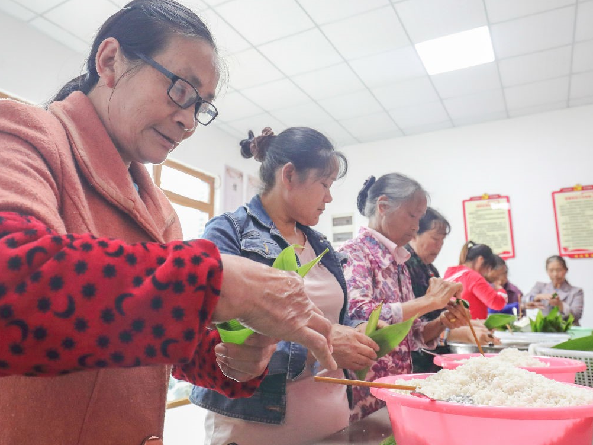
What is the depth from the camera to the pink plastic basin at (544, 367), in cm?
104.8
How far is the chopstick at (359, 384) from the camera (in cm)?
80.3
